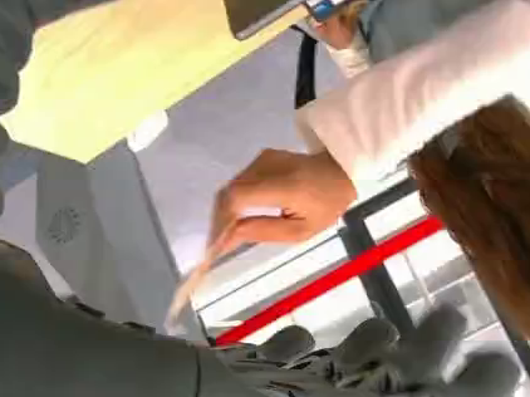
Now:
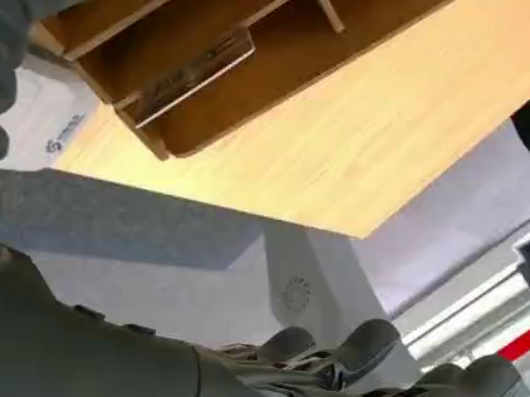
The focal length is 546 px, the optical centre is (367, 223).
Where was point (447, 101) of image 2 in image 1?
[155, 29]
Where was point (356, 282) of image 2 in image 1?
[136, 221]
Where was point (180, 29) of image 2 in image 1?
out of view
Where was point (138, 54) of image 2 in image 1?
out of view
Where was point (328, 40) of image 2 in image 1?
out of view
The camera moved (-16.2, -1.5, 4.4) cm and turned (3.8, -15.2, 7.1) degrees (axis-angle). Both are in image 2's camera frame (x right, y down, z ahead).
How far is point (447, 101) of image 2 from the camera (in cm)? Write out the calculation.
Same point in image 1: (155, 29)
Lens distortion: small
Without the rotation = (155, 29) rotated by (-3.8, 15.2, -7.1) degrees = (294, 97)
Disparity in x = 294 - 447 = -153 px
Pixels from centre = 294 - 367 = -73 px
Depth = (focal length * move right - pixels from centre * move ahead) / disparity = (546 * (-16.2) - (-73) * 4.4) / (-153) = (-8845.2 - (-321.2)) / (-153) = -8524 / (-153) = 55.7 cm
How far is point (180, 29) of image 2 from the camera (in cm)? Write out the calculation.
Same point in image 1: out of view, so can't triangulate
Depth ≈ 23.9 cm
